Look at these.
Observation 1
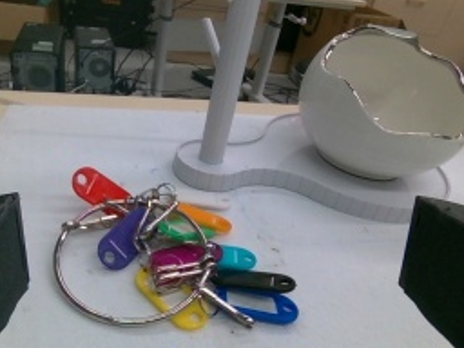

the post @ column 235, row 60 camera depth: 28.1 cm.
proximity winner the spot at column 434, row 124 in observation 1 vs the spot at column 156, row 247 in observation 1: The spot at column 156, row 247 in observation 1.
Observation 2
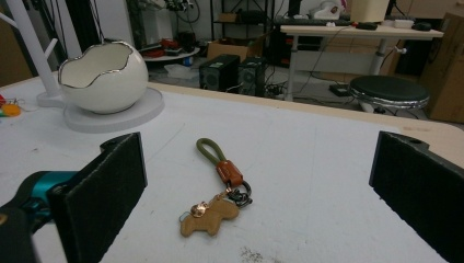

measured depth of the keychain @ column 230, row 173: 27.1 cm.
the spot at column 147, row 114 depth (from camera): 39.5 cm.
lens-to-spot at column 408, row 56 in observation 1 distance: 37.2 cm.
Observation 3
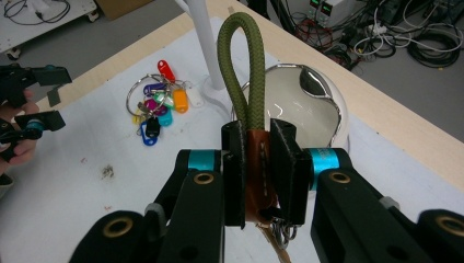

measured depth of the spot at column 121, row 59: 51.0 cm.
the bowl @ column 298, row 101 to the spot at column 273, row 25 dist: 26.3 cm.
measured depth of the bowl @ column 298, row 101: 30.9 cm.
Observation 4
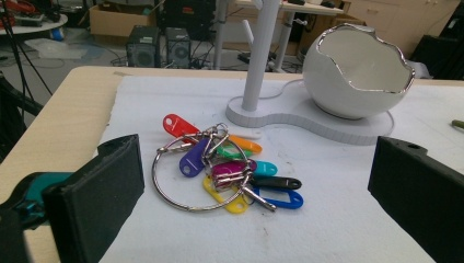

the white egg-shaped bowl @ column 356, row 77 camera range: 36.9 cm.
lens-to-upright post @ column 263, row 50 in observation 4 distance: 27.0 cm.
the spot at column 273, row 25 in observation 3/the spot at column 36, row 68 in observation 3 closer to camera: The spot at column 36, row 68 in observation 3.
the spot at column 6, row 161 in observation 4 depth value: 23.5 cm.
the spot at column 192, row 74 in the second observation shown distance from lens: 270.2 cm.
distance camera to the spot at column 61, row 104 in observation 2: 43.9 cm.
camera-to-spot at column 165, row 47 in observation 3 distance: 48.1 cm.
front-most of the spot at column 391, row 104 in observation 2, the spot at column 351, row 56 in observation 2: The spot at column 391, row 104 in observation 2.
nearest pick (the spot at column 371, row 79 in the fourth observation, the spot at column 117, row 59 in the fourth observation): The spot at column 371, row 79 in the fourth observation.
